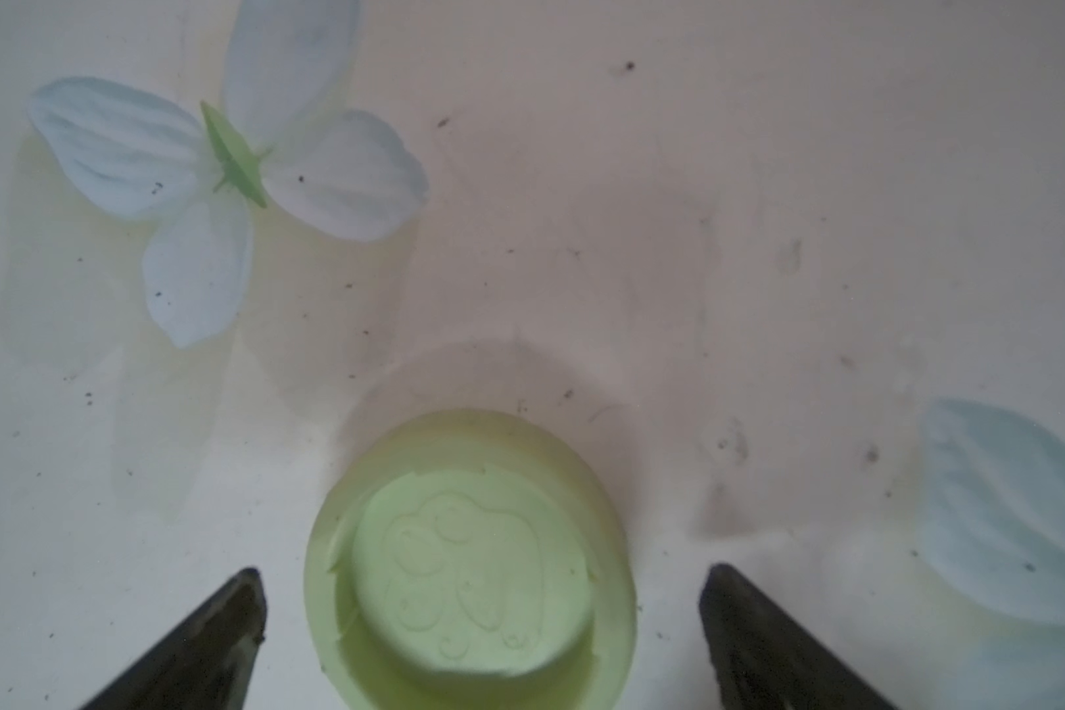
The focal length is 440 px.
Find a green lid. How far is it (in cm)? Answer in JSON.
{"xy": [470, 585], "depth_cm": 11.8}
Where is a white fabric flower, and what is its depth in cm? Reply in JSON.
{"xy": [163, 169], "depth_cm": 12.4}
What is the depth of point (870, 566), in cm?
10.1
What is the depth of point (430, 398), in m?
0.12
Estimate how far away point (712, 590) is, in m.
0.09
